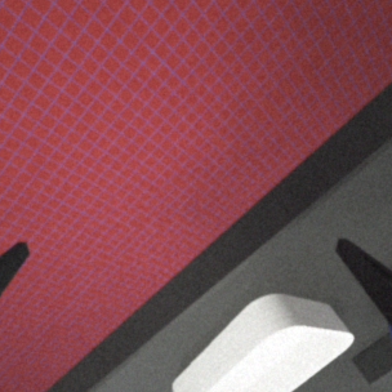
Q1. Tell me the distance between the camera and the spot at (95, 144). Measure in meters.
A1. 0.870 meters.

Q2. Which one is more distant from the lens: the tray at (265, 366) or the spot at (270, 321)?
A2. The tray at (265, 366).

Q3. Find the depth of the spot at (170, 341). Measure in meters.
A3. 0.177 meters.

